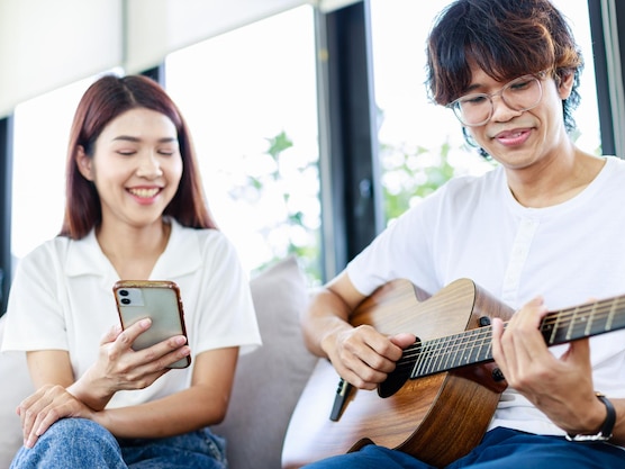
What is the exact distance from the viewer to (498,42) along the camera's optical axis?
1.44 m

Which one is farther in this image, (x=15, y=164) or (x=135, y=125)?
(x=15, y=164)

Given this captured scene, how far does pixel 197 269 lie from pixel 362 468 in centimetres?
73

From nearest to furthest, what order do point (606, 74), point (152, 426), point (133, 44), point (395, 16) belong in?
1. point (152, 426)
2. point (606, 74)
3. point (395, 16)
4. point (133, 44)

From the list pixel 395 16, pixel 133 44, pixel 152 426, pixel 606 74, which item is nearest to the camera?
pixel 152 426

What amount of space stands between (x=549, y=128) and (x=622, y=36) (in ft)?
2.38

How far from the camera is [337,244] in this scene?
2.96 m

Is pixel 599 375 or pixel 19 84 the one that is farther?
pixel 19 84

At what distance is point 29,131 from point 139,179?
2.47 metres

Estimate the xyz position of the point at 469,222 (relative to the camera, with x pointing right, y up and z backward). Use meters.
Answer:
(0.32, 0.03, -1.64)

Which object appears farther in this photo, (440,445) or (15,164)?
(15,164)

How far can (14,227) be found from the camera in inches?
161

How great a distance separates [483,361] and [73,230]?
44.6 inches

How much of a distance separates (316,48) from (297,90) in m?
0.21

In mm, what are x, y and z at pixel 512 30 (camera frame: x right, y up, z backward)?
(358, 366, -1452)

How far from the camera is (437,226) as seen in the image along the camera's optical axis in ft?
5.59

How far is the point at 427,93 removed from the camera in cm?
168

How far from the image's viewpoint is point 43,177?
403 cm

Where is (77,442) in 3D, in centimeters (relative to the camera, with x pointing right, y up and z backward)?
(-40, -35, -137)

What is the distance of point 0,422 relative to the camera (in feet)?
6.34

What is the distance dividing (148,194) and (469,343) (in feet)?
2.97

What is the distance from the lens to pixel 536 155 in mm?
1457

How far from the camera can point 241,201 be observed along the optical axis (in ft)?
11.2
